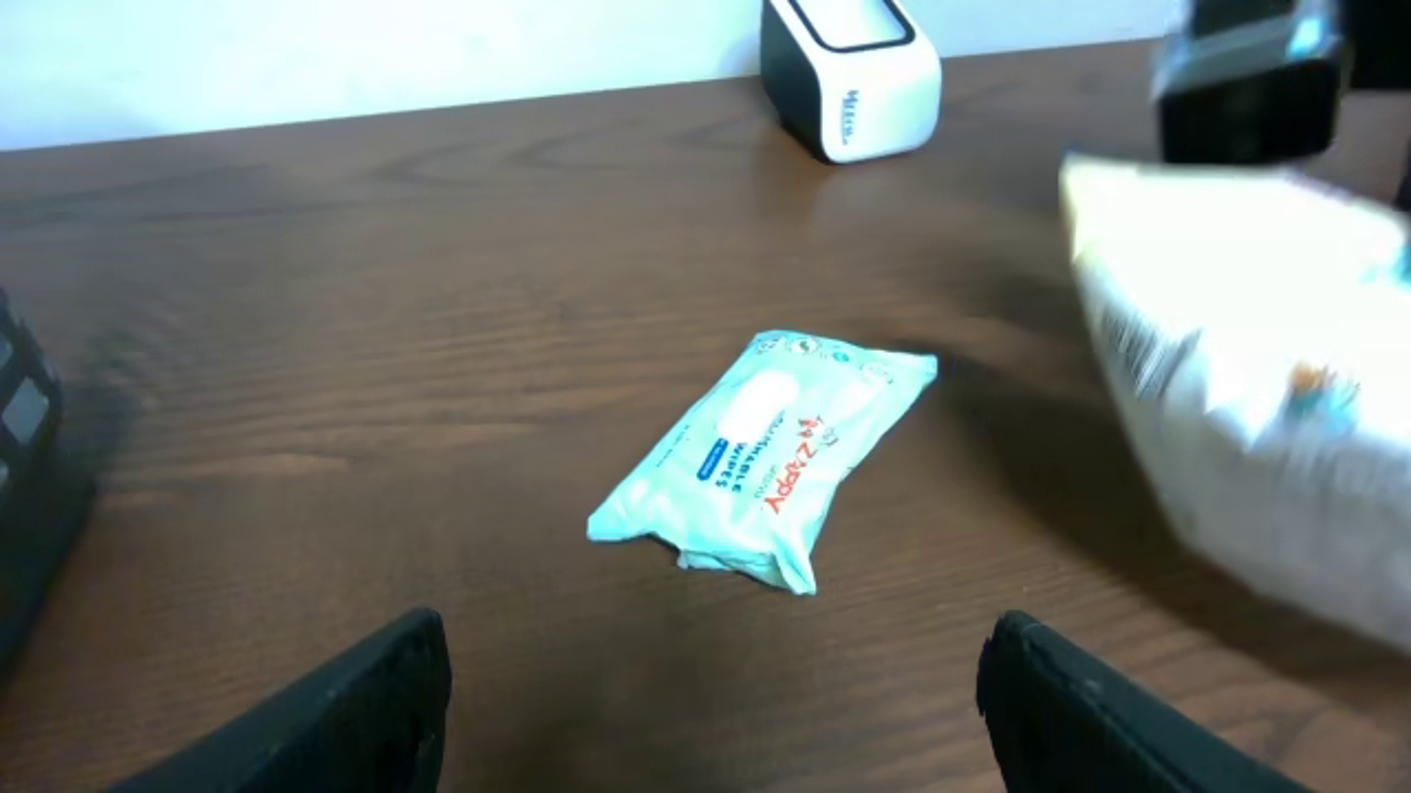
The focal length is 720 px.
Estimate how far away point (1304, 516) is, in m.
0.177
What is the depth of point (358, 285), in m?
0.370
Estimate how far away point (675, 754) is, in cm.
20.5
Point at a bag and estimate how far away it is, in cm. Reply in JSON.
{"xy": [1257, 386], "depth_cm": 16.8}
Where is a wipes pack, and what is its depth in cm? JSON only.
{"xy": [759, 459], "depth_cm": 24.9}
